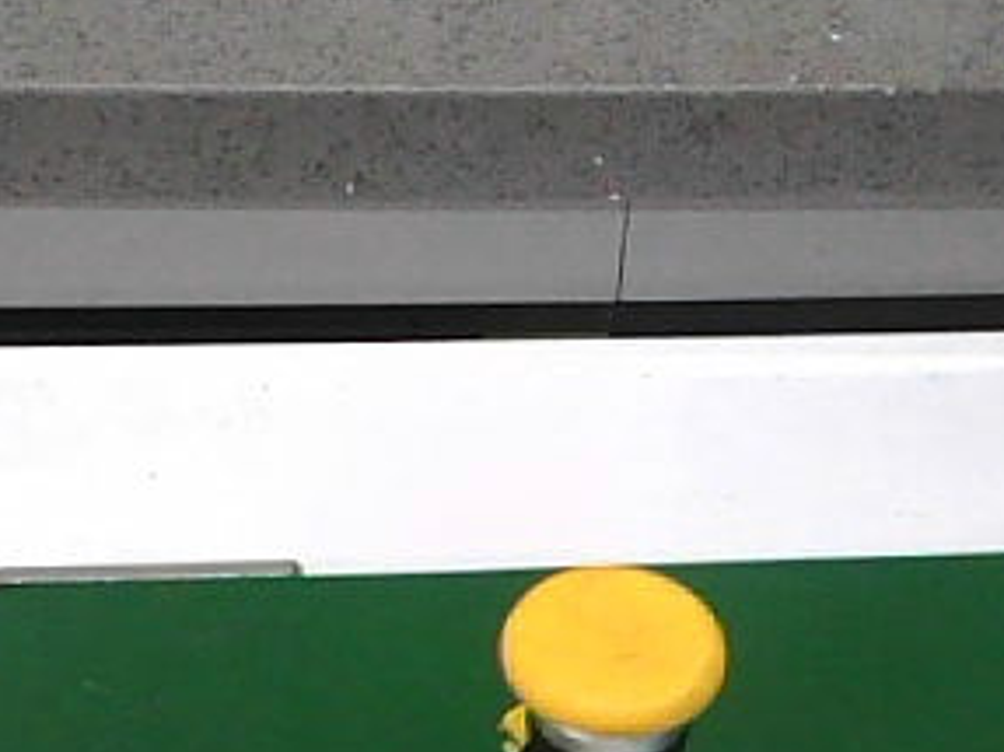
Q1. How wide is the yellow button at 613,648, for grasping purposes (m)?
A1. Approximately 0.038 m.

Q2. What's the depth to the yellow button at 613,648 (m)?
A2. Approximately 0.293 m.

